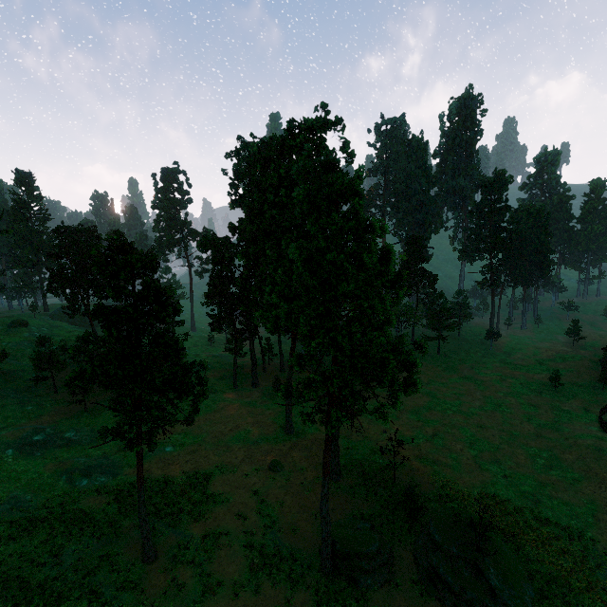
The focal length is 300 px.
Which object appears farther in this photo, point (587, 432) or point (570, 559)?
point (587, 432)

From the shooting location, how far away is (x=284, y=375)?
6006cm

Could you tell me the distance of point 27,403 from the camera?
40.2 m

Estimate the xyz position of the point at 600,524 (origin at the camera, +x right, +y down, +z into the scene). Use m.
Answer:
(25.82, 19.23, 26.36)

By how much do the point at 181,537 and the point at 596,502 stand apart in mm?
37749

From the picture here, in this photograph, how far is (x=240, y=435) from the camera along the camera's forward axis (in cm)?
3934

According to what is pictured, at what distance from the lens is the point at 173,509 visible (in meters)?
28.0

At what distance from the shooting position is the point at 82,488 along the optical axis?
29.0 meters

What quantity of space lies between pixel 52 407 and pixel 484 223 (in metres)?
86.9

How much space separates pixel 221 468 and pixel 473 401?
39372mm

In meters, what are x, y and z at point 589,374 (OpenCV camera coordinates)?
(51.50, 12.72, 54.66)

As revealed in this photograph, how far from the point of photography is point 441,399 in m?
48.9

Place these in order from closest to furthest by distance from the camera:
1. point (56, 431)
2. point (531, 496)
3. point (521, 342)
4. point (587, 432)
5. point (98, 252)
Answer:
1. point (98, 252)
2. point (531, 496)
3. point (56, 431)
4. point (587, 432)
5. point (521, 342)

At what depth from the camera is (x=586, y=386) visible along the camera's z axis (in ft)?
166

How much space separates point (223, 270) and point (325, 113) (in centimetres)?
2884

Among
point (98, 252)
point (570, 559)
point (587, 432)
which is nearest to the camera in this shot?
point (98, 252)

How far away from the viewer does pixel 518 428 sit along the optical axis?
40.8m

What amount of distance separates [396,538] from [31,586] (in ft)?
87.7

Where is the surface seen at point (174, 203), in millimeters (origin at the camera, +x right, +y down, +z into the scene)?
(-30461, -23717, 71938)

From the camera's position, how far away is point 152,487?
30.1m

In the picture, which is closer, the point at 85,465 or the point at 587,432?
the point at 85,465

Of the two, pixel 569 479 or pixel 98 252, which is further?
pixel 569 479

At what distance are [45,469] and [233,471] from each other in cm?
1820
